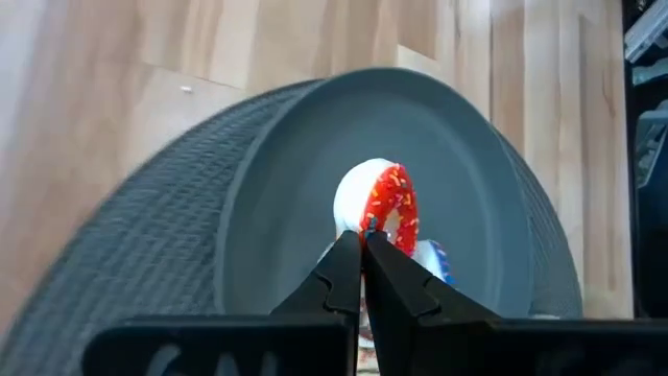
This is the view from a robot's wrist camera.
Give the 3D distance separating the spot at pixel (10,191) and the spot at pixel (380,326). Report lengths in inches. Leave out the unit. 5.3
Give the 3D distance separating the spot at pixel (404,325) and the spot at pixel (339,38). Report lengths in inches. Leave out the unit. 6.7
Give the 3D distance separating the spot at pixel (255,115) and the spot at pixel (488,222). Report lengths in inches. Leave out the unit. 6.7
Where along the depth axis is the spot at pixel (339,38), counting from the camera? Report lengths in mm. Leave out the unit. 190
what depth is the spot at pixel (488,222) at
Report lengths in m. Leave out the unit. 0.230
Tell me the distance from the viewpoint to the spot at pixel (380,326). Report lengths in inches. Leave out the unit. 3.1
